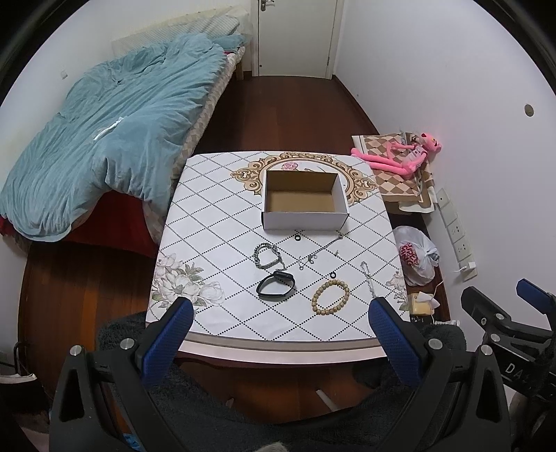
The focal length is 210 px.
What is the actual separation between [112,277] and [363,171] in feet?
4.115

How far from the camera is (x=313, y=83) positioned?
1.960 m

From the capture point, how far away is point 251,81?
75.53 inches

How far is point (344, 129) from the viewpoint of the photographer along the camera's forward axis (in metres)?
1.497

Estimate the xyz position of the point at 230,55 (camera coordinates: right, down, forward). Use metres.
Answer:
(-0.391, -1.432, 1.203)

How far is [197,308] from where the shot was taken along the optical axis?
1.308 feet

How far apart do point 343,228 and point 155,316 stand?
0.482 meters

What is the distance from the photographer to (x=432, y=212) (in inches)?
35.53

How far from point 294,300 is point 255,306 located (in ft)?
0.256

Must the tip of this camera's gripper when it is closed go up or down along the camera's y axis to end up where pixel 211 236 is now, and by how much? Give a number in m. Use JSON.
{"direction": "up", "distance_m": 0.033}

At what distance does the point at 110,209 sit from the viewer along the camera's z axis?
51.9cm

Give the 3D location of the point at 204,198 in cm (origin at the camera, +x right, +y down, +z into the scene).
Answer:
(-19.7, -9.9, 52.9)

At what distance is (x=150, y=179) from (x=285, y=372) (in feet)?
2.649

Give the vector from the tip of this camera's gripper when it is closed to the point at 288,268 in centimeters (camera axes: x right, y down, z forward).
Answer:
(1.9, 3.4, 32.0)

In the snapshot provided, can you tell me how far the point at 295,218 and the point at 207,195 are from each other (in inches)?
9.74

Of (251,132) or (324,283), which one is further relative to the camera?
(251,132)

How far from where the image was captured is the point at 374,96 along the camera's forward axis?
130.8cm

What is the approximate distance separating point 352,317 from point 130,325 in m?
0.474

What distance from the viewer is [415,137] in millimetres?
919

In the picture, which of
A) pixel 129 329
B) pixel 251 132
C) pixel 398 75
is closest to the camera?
pixel 129 329

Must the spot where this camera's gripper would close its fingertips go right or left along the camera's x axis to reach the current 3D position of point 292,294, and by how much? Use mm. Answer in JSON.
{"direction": "right", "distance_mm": 25}

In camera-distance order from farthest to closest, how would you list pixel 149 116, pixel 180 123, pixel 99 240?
1. pixel 99 240
2. pixel 180 123
3. pixel 149 116

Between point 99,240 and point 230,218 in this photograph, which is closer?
point 230,218

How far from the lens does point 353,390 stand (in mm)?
675

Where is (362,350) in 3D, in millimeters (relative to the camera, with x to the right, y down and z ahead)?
(169, 234, 369)

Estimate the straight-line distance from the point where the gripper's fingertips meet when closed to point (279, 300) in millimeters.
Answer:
302
